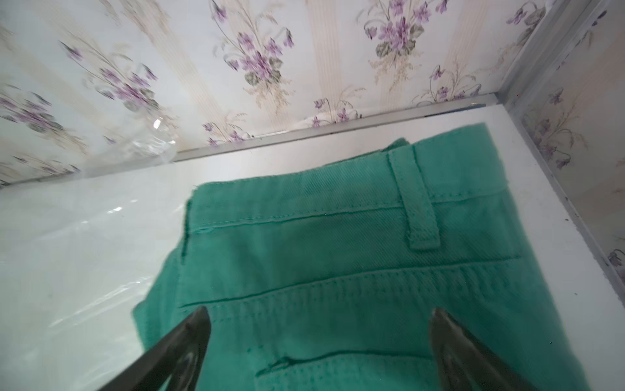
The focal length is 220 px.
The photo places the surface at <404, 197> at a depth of 13.8 cm.
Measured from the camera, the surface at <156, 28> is 31.1 cm away.
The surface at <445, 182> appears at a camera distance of 13.4 cm.
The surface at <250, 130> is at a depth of 46.8 cm.
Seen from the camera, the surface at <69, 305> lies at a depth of 35.9 cm.
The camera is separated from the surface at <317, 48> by 34.5 cm.
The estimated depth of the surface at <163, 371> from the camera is 6.8 cm.
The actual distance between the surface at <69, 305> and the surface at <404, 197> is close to 53.6 cm.
